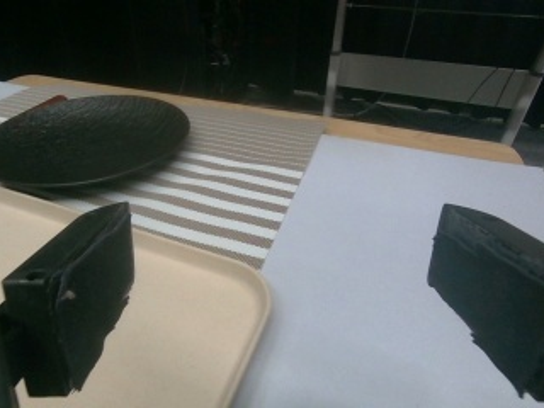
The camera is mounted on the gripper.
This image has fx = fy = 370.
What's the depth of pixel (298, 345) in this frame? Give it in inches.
8.4 inches
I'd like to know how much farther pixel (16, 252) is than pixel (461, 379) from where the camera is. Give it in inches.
2.1 inches
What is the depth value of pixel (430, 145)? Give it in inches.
18.2 inches
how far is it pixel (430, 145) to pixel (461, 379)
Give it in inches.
12.6 inches
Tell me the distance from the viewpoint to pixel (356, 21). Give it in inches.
67.7 inches
